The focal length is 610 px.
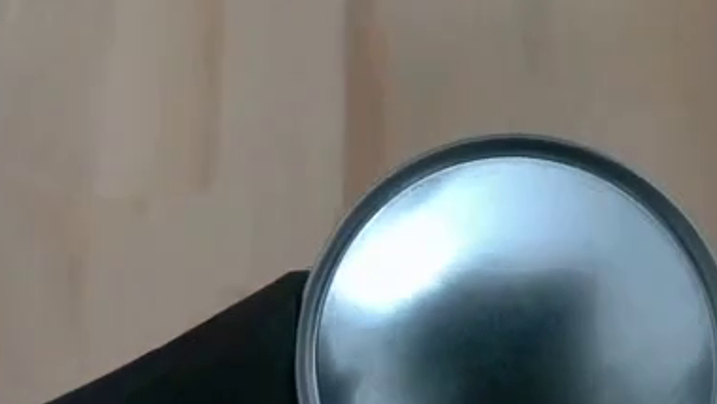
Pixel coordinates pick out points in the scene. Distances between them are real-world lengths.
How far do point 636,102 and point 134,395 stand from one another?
0.18 metres

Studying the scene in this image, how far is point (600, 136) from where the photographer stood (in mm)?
192

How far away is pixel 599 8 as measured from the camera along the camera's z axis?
202 mm

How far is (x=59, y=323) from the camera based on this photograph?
0.748 ft

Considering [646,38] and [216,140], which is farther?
[216,140]

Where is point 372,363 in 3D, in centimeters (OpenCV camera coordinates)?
(0.3, 2.5, 9.7)

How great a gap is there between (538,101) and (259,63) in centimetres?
10.2

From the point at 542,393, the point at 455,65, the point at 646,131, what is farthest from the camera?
the point at 455,65

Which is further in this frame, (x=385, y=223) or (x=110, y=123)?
(x=110, y=123)

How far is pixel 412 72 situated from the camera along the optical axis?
21.5cm

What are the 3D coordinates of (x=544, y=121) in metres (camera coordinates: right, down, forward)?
(0.062, -0.027, 0.199)

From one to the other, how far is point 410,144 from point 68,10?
149 millimetres

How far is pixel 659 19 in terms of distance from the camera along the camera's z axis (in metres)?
0.20

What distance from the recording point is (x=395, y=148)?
0.689ft

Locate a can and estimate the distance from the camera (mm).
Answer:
(514,355), 96 mm

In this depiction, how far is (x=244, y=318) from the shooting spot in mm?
88

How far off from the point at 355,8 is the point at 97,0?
104 mm

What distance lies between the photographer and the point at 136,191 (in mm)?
232
